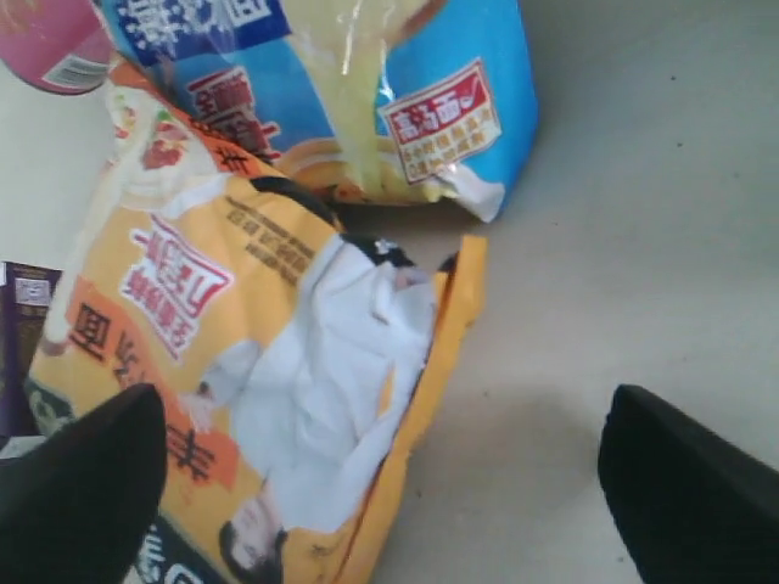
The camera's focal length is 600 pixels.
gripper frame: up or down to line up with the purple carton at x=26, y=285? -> Down
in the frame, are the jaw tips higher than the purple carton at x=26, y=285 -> No
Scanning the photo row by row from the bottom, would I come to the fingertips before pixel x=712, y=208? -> Yes
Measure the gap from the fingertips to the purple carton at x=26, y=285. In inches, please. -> Roughly 8.6 in
